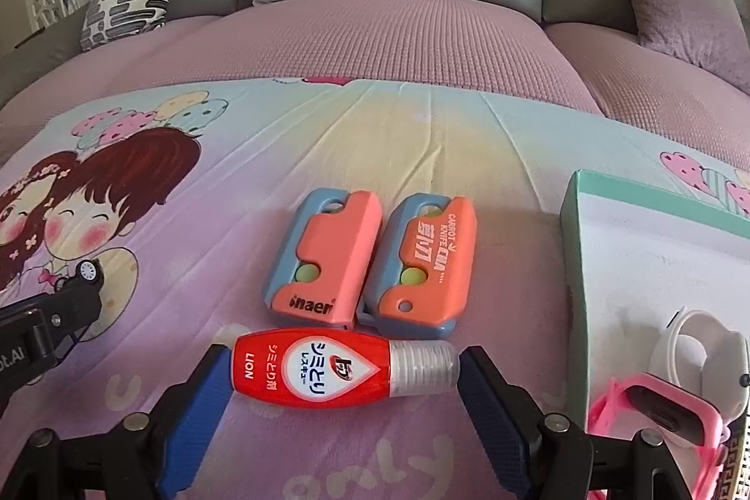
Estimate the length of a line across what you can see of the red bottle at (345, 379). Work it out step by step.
True size ≈ 2.5 cm
Opposite edges: (345, 331), (345, 407)
Size in pixels = 407 - 331 = 76 px
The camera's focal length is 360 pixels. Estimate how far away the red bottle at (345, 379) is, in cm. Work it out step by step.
Distance from the camera = focal length * true size / size in pixels = 360 * 2.5 / 76 = 11.8 cm
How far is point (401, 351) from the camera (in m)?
0.112
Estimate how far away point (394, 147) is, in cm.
22.0
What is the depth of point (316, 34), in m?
0.421
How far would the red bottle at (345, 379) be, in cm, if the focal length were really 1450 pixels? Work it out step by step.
Distance from the camera = focal length * true size / size in pixels = 1450 * 2.5 / 76 = 47.7 cm
